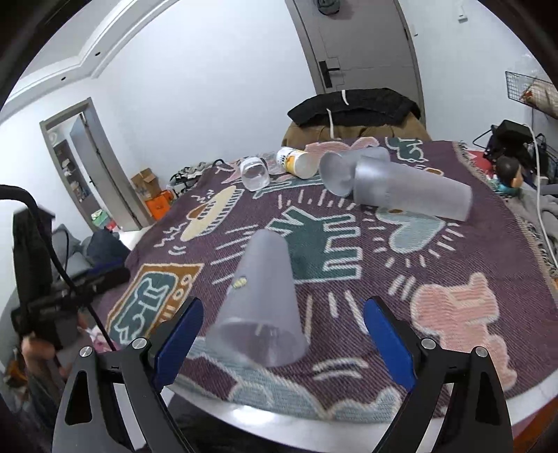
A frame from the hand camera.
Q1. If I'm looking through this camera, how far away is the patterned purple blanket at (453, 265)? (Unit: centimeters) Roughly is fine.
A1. Roughly 20 centimeters.

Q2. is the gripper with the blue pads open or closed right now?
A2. it's open.

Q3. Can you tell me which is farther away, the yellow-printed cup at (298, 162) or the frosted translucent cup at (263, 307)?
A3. The yellow-printed cup is more distant.

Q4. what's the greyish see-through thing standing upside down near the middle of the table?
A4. a translucent plastic cup

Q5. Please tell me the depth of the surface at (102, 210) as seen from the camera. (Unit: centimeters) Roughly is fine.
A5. It's roughly 275 centimeters from the lens.

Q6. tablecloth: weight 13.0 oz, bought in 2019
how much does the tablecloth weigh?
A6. 13.0 oz

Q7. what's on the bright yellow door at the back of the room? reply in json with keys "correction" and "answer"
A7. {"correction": "the door at the back is grey, not bright yellow", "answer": "a dark handle"}

